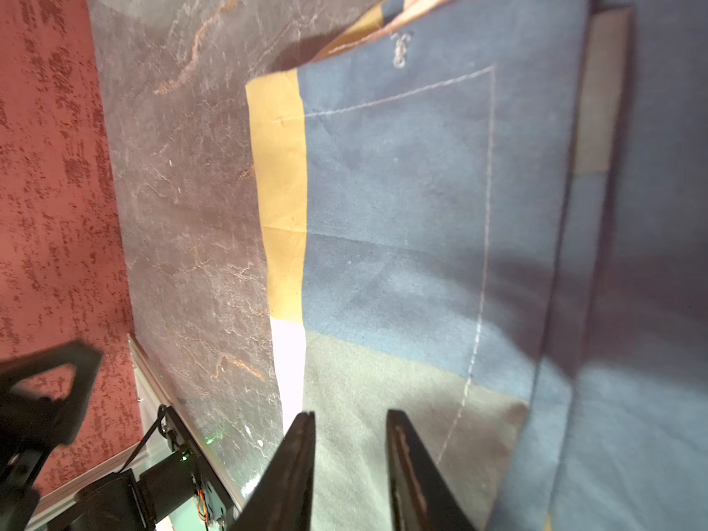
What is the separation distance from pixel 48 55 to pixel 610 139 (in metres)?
0.668

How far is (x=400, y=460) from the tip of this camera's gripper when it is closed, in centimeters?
2.6

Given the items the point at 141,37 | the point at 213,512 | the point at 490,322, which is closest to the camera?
the point at 490,322

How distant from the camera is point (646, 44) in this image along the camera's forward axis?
0.080 meters

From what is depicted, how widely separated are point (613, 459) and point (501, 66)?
0.128 m

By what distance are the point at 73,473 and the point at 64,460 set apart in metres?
0.045

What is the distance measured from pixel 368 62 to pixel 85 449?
89.3 cm

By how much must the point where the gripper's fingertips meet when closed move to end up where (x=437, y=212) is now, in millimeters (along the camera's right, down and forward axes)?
(33, -68, 15)

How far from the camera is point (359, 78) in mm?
118

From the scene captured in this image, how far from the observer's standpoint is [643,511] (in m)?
0.102

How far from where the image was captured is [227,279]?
0.278m

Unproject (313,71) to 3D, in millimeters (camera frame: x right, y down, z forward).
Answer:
(-19, -85, 138)

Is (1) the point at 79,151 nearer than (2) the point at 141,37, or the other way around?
(2) the point at 141,37

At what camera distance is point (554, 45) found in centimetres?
8.5

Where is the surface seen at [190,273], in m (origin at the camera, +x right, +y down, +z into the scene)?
(-0.186, 0.009, 0.333)

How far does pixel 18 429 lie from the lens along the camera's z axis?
0.174m

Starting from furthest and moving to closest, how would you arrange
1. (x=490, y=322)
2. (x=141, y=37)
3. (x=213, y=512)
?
(x=213, y=512) → (x=141, y=37) → (x=490, y=322)

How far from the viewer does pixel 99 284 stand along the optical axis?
553mm

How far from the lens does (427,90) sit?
103 mm

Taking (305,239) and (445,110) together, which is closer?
(445,110)

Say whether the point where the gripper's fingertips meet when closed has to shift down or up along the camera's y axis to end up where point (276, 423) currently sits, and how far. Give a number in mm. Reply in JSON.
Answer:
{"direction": "down", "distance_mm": 83}

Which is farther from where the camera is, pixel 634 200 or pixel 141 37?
pixel 141 37

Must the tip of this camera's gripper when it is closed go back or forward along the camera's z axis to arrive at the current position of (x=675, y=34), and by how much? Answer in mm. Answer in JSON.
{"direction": "back", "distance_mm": 18}

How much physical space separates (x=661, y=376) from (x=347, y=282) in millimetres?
113

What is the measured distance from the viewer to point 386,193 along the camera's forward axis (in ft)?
0.396

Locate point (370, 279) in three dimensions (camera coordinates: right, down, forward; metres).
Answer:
(0.007, 0.006, 0.135)

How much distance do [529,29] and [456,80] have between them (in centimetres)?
2.2
